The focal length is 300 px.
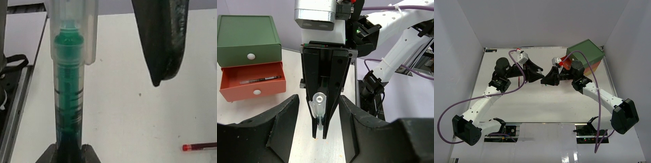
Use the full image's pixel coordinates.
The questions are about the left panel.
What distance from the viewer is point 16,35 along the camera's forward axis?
0.691 m

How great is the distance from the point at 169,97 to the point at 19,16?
1.391 feet

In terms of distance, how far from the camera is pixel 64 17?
0.088 metres

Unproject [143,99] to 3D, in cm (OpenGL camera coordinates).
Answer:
(6.1, -3.1, -53.5)

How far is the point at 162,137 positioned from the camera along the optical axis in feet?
1.566

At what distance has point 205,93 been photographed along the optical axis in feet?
1.758

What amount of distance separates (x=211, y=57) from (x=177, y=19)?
540 mm

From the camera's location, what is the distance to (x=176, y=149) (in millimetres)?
460

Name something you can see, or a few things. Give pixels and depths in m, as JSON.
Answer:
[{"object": "green pen", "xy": [70, 105], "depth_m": 0.101}]

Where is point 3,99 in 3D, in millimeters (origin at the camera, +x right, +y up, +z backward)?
(-185, -32, -524)

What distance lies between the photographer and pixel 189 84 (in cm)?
55.2

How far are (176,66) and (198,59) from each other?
530 millimetres

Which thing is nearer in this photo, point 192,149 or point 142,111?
point 192,149

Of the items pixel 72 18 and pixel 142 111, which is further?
pixel 142 111

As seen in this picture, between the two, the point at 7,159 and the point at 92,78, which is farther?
the point at 92,78

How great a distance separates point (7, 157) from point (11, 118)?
7.6 centimetres

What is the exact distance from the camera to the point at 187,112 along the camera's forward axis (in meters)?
0.510

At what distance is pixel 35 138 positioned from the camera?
1.603 feet
